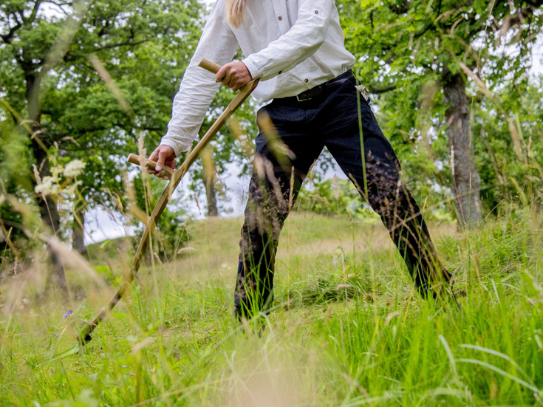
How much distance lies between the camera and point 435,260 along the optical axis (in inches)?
69.7

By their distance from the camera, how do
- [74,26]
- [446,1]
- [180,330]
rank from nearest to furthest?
[180,330] < [446,1] < [74,26]

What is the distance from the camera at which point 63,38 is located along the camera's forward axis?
1023 centimetres

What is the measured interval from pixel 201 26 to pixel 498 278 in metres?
14.8

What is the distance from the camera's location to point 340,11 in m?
10.4

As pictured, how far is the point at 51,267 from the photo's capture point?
260 cm

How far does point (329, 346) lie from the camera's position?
145 centimetres

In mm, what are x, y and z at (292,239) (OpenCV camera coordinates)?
(116, 204, 2569)

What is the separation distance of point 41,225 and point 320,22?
1338 mm

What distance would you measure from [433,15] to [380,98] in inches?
210

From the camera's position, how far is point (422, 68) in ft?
23.2

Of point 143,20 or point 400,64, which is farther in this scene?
point 143,20

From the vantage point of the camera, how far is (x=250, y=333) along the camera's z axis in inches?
54.4

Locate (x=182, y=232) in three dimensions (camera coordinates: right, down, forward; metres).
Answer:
(-0.44, 0.14, 2.22)

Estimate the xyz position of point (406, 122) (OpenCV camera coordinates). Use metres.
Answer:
(2.34, -1.41, 7.94)

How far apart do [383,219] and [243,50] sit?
1113mm

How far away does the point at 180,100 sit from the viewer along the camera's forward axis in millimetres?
2282

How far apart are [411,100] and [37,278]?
6.75 m

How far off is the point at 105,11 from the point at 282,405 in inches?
502

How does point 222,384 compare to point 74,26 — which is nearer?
point 222,384

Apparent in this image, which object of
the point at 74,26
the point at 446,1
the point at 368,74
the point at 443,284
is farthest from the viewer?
the point at 74,26

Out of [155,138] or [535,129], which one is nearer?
[535,129]

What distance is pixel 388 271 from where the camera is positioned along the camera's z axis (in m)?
3.03
